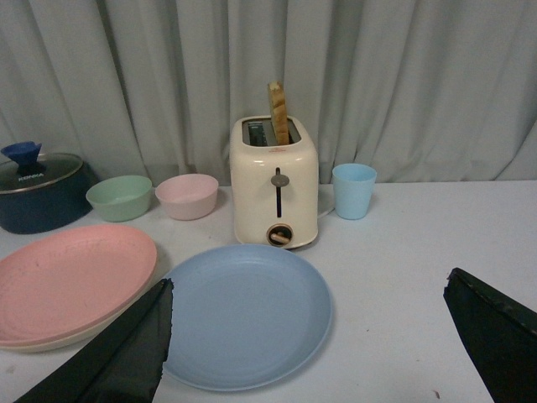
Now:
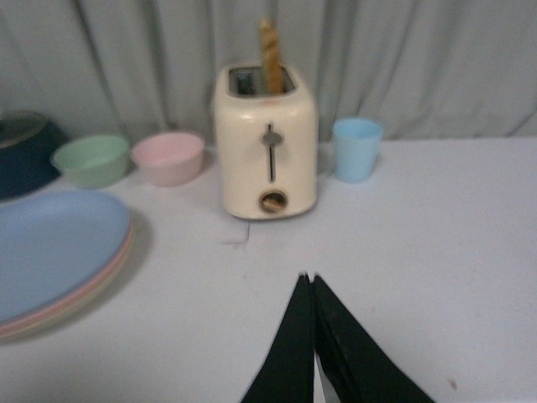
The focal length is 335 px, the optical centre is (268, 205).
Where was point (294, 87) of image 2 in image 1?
[299, 137]
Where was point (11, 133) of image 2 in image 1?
[53, 172]
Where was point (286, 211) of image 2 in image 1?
[291, 244]
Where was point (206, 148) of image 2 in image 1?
[220, 187]
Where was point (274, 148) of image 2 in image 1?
[281, 189]
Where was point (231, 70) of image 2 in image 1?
[244, 121]
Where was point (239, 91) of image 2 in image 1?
[251, 139]
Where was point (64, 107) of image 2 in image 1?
[97, 150]
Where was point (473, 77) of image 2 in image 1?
[456, 129]
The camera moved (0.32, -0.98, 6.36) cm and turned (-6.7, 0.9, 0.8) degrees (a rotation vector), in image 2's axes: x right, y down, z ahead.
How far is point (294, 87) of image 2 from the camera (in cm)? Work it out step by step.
Match in image 1: (299, 137)
Lens distortion: small
Without the rotation = (299, 137) rotated by (6.7, -0.9, -0.8) degrees = (293, 95)
Parallax in y = 95 - 87 = 8 px, too small to triangulate
Estimated depth ≈ 43.9 cm
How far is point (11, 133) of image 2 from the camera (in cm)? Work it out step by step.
Match in image 1: (53, 172)
Lens distortion: small
Without the rotation = (53, 172) rotated by (6.7, -0.9, -0.8) degrees = (41, 134)
Parallax in x = 41 - 11 = 30 px
Pixels from centre = 41 - 268 = -227 px
Depth = (focal length · move right - pixels from centre · move ahead) / parallax = (335 · 0.32 - (-227) · 6.36) / 30 = (107.2 - (-1443.72)) / 30 = 1550.92 / 30 = 51.7 cm
